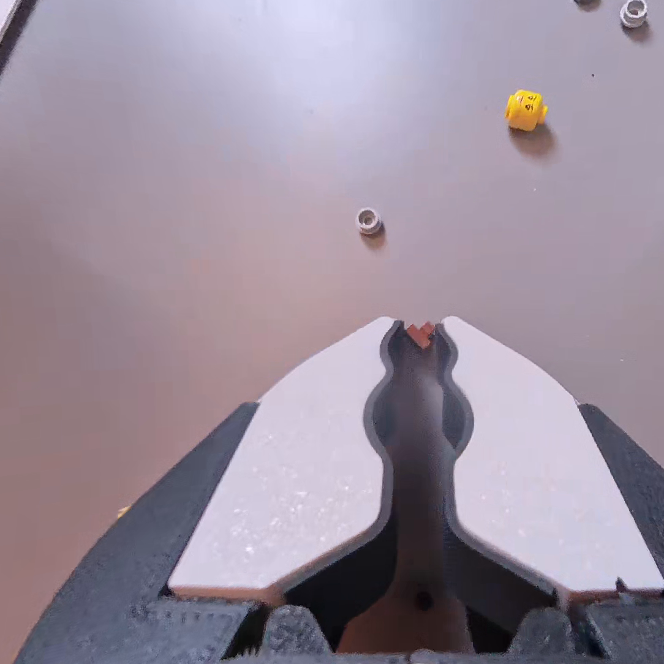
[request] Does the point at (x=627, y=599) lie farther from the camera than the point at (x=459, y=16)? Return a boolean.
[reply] false
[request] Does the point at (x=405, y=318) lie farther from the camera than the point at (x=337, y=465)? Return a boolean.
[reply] true
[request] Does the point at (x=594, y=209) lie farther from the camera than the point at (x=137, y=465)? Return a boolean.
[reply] false
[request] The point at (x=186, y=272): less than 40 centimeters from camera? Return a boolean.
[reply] true
